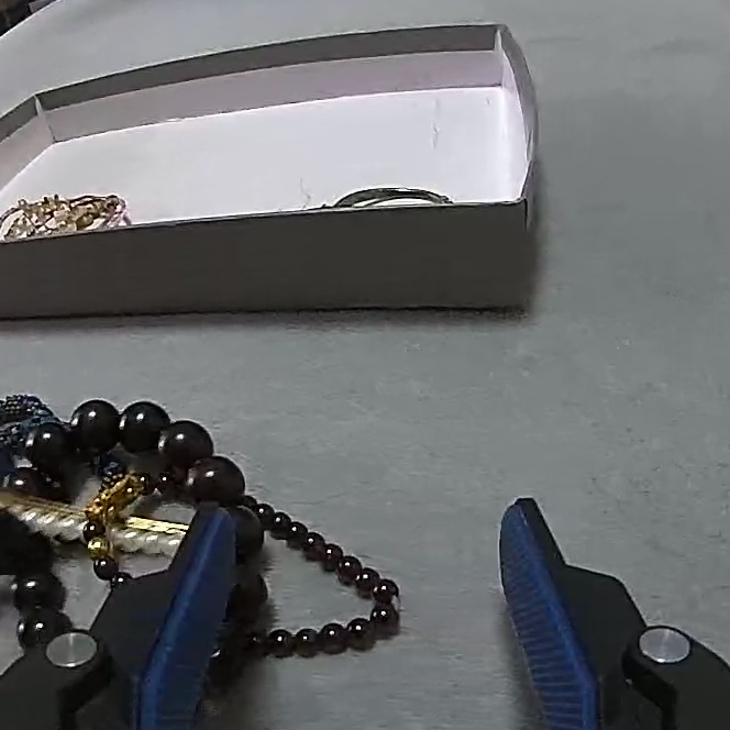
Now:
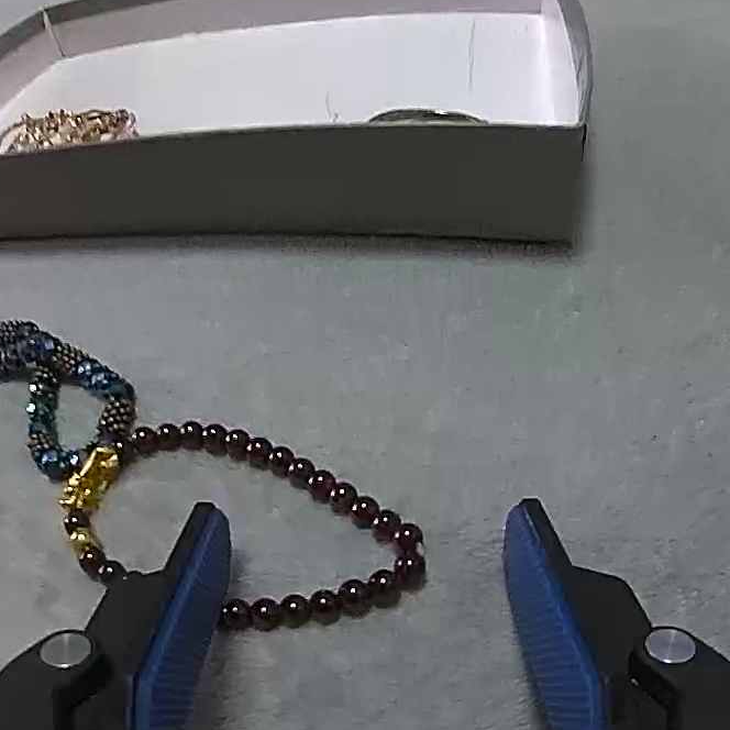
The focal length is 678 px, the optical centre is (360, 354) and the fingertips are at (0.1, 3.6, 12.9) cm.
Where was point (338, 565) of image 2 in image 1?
[317, 608]
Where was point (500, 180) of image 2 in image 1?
[456, 254]
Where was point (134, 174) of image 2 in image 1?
[124, 258]
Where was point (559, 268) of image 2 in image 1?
[511, 332]
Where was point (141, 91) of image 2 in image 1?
[129, 176]
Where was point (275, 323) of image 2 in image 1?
[256, 394]
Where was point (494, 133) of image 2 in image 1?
[447, 212]
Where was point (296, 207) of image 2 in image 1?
[272, 286]
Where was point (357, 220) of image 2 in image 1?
[329, 296]
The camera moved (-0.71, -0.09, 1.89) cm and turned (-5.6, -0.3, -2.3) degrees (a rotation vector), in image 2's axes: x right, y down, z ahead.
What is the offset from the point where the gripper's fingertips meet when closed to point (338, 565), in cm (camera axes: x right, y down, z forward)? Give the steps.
In image 1: (317, 608)
Lens distortion: too large to triangulate
Estimated depth ≈ 12.5 cm
Right of the camera = (x − centre x) × depth ÷ focal length = (338 − 360) × 12.5 ÷ 678 = -0.4 cm
Down from the camera = (y − centre y) × depth ÷ focal length = (565 − 354) × 12.5 ÷ 678 = 3.9 cm
Offset = (right, down, depth) − fingertips = (-0.4, 3.9, 12.5) − (0.1, 3.6, 12.9) = (-0.5, 0.3, -0.4) cm
Would the fingertips close on that exact spot? yes
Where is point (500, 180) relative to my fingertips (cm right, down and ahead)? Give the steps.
In image 1: (456, 254)
Lens distortion: too large to triangulate
Estimated depth ≈ 16.9 cm
Right of the camera ≈ 3.6 cm
Down from the camera ≈ -4.5 cm
Offset = (right, down, depth) − fingertips = (3.6, -4.5, 16.9) − (0.1, 3.6, 12.9) = (3.5, -8.1, 4.0) cm
Would the fingertips close on that exact spot? no
